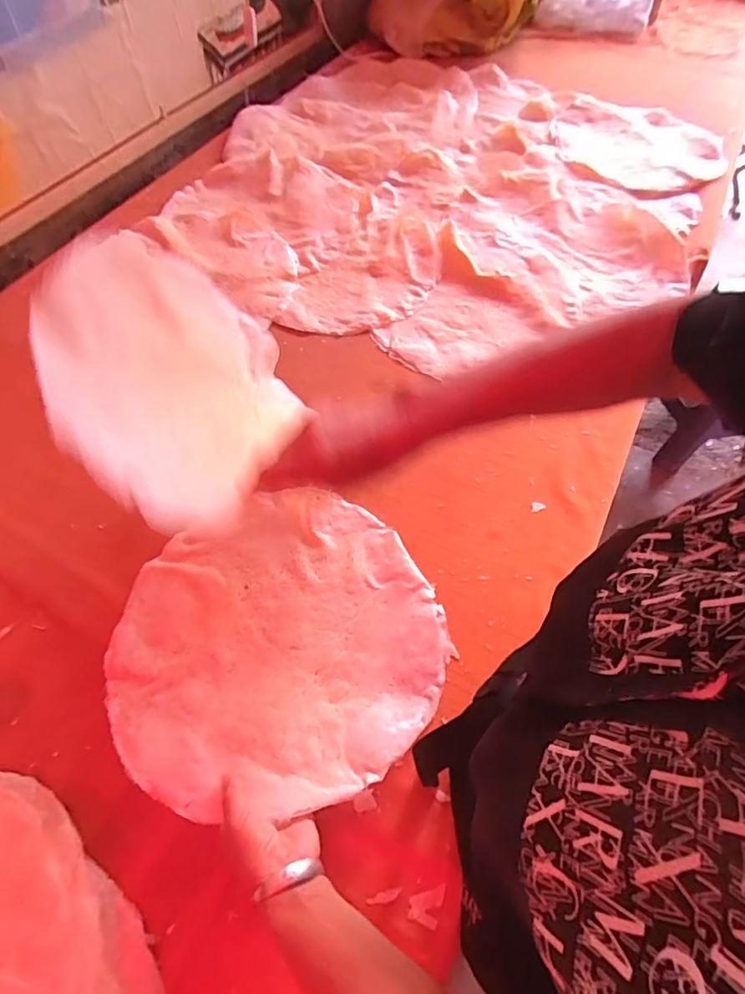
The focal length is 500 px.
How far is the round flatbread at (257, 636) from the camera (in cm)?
54.2
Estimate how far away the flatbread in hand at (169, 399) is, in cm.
48.5
